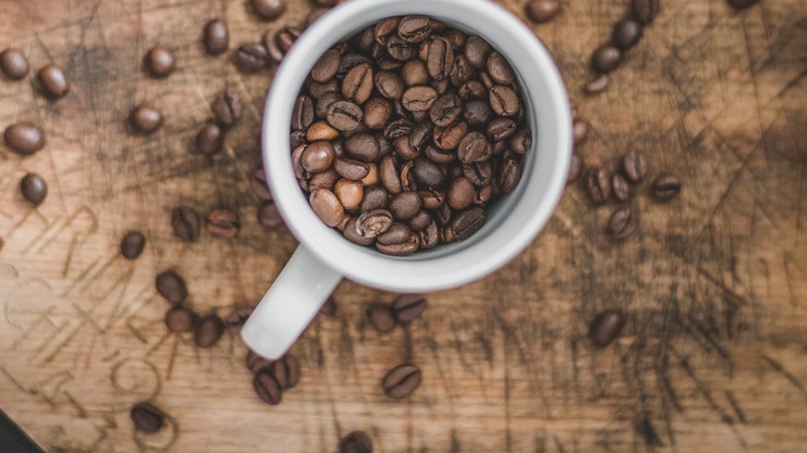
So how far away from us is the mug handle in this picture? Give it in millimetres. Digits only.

322

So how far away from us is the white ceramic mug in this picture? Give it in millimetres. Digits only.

331

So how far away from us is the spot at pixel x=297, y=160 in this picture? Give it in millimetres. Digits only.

346

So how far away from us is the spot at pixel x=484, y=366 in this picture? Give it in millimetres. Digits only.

398

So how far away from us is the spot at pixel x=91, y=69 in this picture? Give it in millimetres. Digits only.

396

